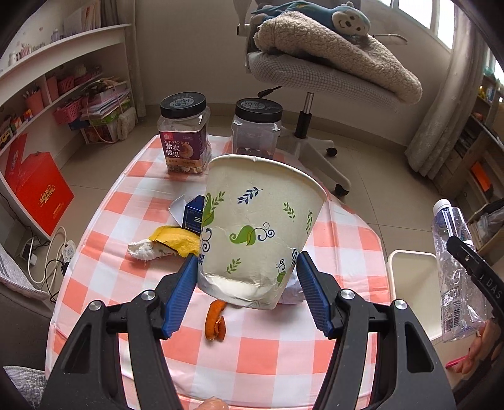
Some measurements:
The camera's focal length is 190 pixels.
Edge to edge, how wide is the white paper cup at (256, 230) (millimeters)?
63 millimeters
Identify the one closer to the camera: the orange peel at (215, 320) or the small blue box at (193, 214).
the orange peel
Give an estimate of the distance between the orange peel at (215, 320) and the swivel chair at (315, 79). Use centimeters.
49.6 centimeters
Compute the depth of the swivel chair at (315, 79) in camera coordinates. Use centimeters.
34.5 centimeters
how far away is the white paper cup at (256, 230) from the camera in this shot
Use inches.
3.9 inches
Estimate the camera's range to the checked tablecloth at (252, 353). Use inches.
8.6 inches
